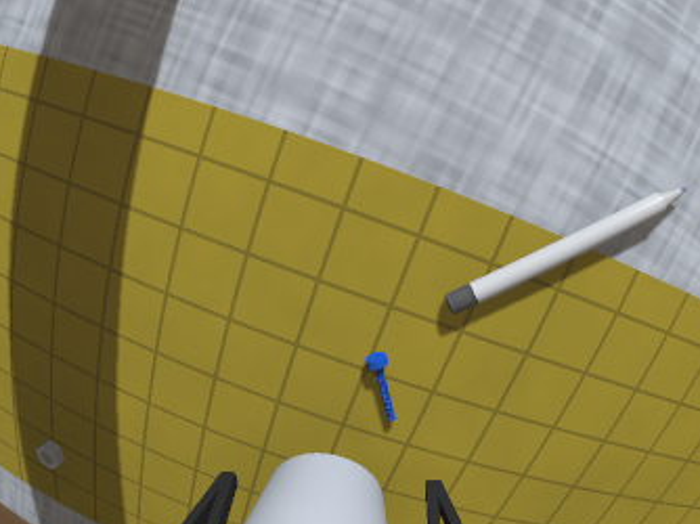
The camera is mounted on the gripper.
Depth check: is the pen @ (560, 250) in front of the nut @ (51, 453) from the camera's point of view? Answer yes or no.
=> yes
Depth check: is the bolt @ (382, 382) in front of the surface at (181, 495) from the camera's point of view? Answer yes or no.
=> yes
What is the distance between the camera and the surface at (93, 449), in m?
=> around 0.25 metres
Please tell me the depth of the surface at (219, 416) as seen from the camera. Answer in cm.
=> around 23 centimetres
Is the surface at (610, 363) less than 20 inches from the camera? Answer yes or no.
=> yes
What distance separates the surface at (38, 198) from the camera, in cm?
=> around 21 centimetres
